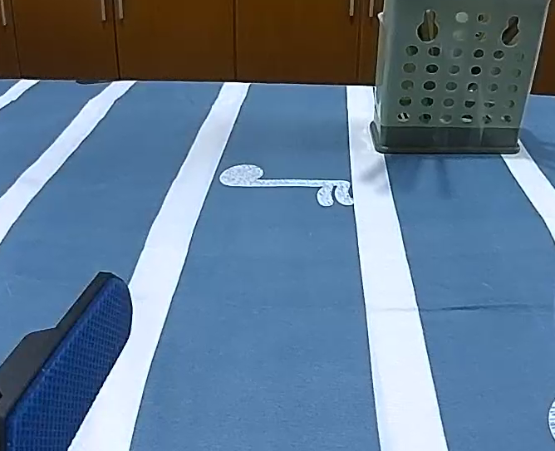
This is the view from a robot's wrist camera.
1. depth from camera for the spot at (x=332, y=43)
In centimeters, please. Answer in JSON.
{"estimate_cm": 148.7}
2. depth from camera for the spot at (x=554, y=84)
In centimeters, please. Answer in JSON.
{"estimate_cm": 153.8}
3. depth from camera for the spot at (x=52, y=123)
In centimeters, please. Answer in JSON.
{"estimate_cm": 46.4}
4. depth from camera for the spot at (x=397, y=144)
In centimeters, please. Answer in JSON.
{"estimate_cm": 41.7}
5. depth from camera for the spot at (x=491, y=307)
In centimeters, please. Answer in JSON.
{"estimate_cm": 26.7}
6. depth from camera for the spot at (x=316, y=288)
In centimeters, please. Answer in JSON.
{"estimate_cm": 28.9}
